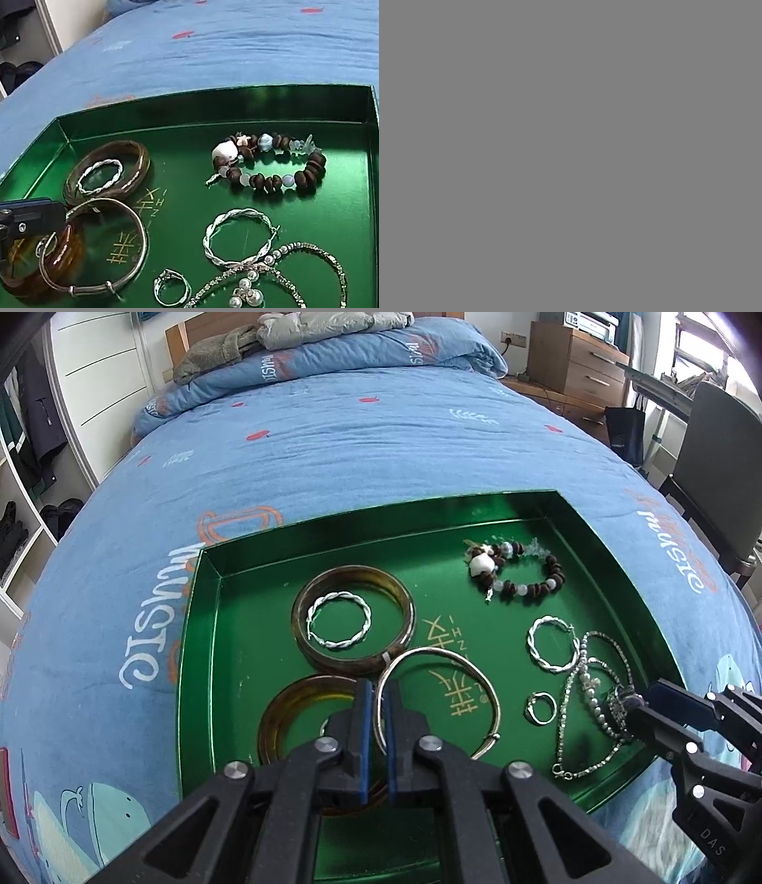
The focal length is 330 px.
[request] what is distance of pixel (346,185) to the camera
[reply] about 0.184m
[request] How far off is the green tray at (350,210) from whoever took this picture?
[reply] about 0.168m
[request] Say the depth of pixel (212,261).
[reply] about 0.167m
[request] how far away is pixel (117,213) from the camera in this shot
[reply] about 0.228m
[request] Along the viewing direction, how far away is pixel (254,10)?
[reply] about 0.679m
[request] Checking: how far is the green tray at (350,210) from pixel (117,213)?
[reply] about 0.152m
